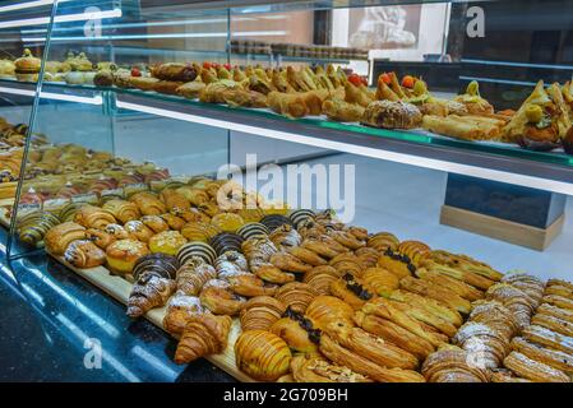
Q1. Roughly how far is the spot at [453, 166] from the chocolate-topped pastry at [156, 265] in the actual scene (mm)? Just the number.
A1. 510

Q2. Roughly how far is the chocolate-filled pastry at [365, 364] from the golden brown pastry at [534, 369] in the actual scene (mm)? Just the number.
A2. 211

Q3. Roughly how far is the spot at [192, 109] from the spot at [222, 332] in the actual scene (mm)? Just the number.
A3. 439

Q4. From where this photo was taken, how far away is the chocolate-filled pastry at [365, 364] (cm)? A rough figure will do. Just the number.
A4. 89

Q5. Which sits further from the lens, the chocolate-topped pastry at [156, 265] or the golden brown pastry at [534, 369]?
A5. chocolate-topped pastry

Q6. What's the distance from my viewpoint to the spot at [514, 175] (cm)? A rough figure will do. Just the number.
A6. 83

